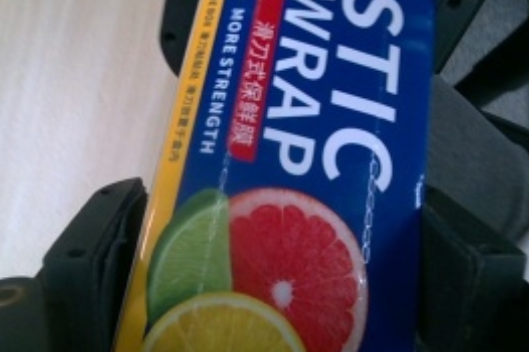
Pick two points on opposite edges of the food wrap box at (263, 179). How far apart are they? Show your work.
Physical size ≈ 4.5 cm
Edge pixels: (158, 173), (423, 189)
Apparent size = √((423 - 158)² + (189 - 173)²) = 265 px
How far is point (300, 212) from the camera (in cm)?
7.0
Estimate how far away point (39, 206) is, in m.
0.191
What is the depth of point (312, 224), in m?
0.070
